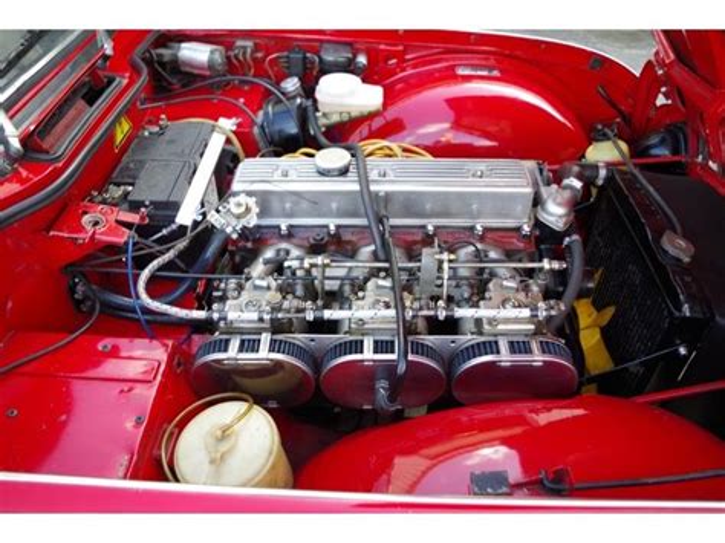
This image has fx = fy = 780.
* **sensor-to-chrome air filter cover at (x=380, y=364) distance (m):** 1.23
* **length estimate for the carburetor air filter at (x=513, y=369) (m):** 0.20
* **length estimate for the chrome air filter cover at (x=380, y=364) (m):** 0.20
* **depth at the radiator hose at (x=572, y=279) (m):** 1.28
